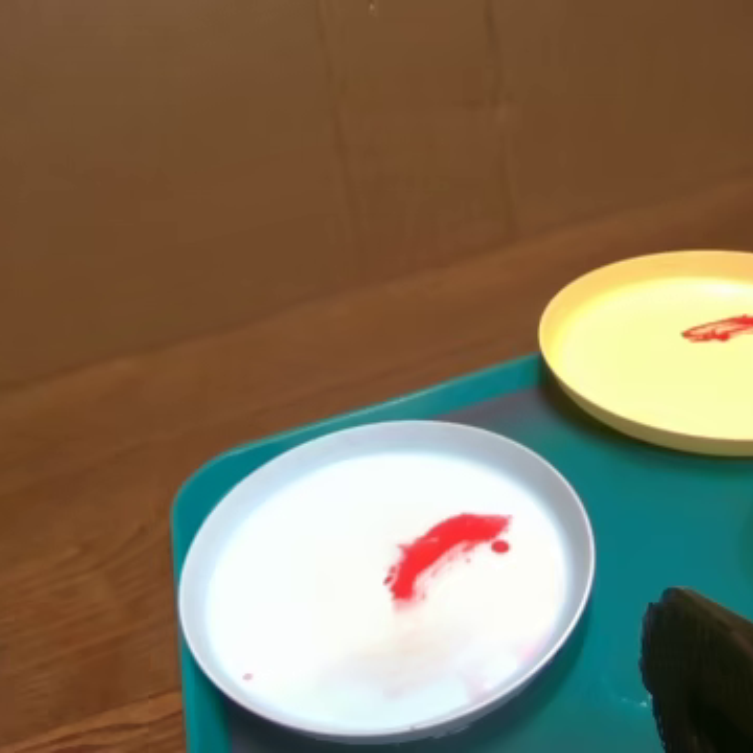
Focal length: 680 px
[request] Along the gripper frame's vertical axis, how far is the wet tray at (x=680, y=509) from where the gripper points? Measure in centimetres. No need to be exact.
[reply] 12 cm down
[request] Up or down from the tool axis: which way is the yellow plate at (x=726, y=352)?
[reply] down
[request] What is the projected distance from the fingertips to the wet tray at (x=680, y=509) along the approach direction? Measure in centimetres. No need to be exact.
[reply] about 19 cm
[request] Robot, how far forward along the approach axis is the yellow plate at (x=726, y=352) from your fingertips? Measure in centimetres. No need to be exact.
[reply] about 29 cm
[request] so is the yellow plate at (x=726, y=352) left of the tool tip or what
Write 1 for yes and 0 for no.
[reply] 0
